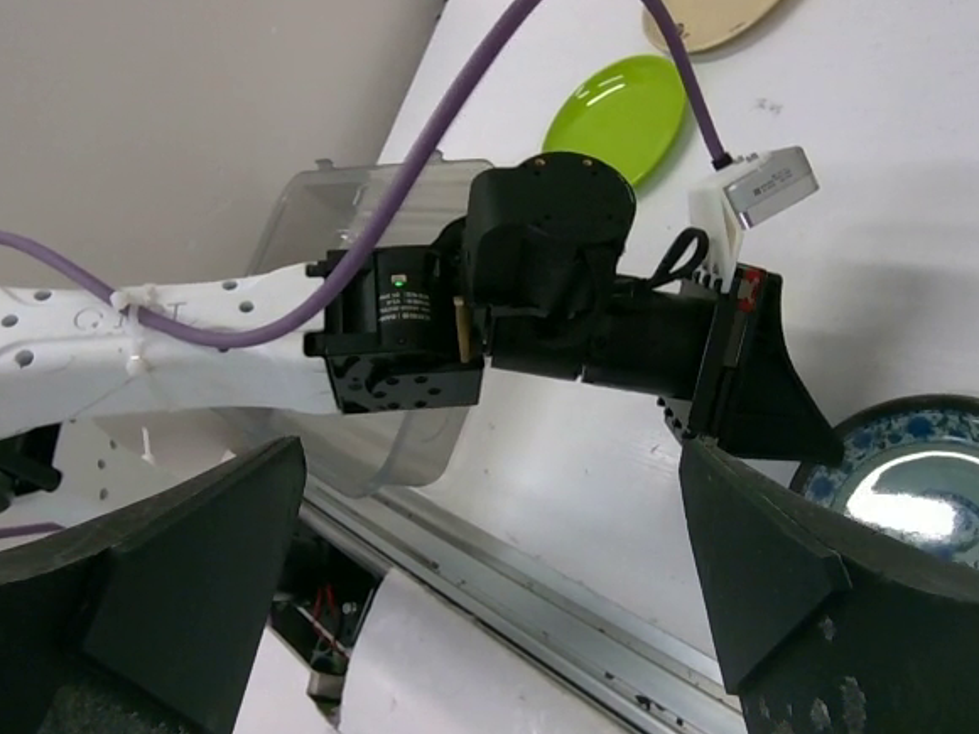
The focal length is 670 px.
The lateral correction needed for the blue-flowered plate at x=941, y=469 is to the right.
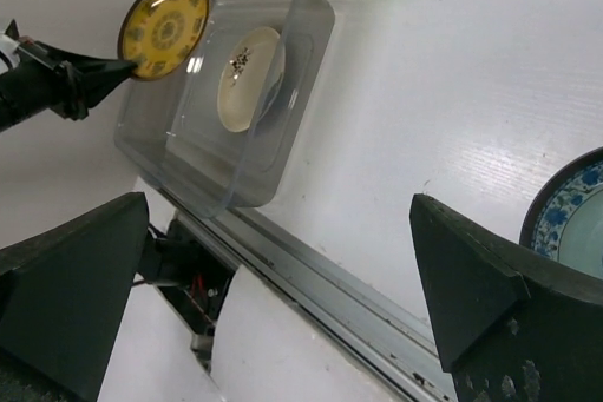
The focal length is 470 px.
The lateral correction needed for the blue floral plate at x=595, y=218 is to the right.
